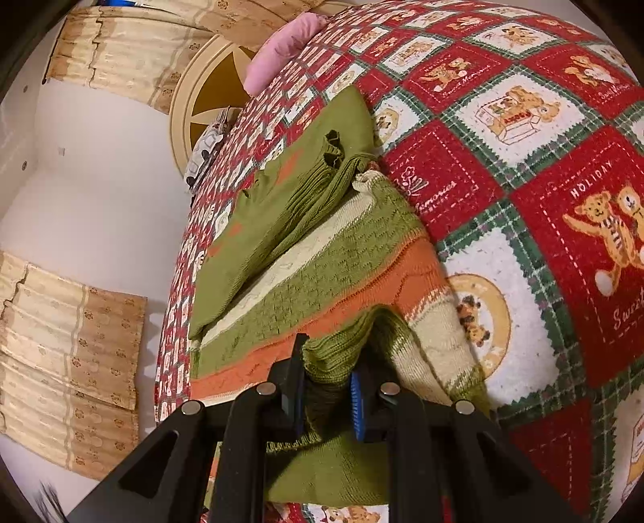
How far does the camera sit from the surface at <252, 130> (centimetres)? 64.4
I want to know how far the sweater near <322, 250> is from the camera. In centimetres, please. 18.1
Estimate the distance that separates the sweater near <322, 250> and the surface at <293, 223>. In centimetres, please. 5.0
